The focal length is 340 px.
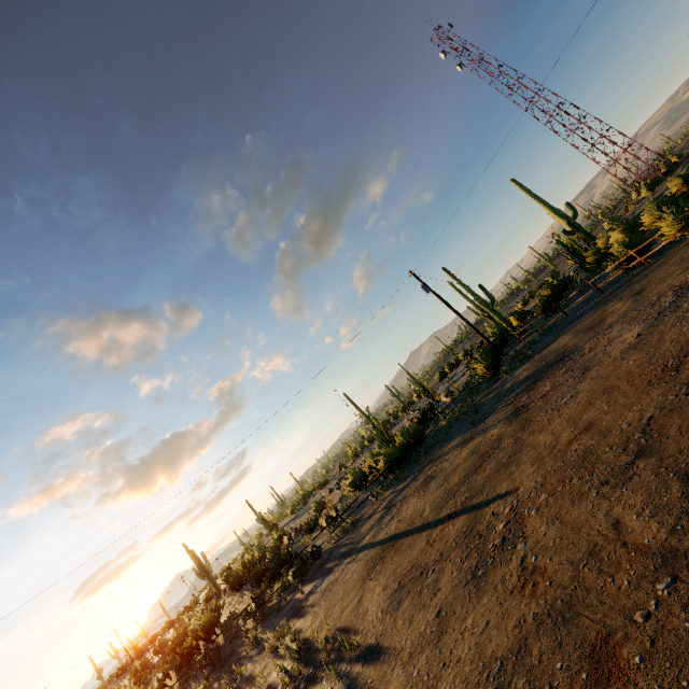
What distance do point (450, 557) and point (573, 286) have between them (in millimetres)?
26263

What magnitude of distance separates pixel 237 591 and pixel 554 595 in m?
34.8

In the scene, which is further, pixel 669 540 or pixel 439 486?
pixel 439 486

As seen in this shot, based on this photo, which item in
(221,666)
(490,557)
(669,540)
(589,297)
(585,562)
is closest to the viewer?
(669,540)

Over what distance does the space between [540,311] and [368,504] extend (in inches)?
697

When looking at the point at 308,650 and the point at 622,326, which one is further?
the point at 622,326

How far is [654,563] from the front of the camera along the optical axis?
3369mm

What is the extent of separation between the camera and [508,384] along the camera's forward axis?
16109 mm

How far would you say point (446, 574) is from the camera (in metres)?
6.40

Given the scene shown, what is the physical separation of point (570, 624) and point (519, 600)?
92 cm

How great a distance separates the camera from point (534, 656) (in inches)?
141

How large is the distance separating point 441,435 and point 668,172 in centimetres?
7711

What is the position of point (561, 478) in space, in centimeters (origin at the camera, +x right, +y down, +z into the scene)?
(367, 227, 584)

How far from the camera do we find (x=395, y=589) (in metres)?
7.50

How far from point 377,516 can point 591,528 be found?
38.2ft

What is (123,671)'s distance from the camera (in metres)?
68.8

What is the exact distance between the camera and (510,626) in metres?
4.14

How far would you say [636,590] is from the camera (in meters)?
3.29

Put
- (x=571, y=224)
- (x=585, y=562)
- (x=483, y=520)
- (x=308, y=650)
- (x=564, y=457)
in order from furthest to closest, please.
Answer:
(x=571, y=224), (x=308, y=650), (x=483, y=520), (x=564, y=457), (x=585, y=562)

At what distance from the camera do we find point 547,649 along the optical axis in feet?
11.5

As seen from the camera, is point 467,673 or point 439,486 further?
point 439,486

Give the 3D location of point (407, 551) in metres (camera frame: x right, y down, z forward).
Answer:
(1.63, 5.37, 8.92)

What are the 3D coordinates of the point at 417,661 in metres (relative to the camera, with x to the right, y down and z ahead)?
(1.06, 4.62, 5.02)
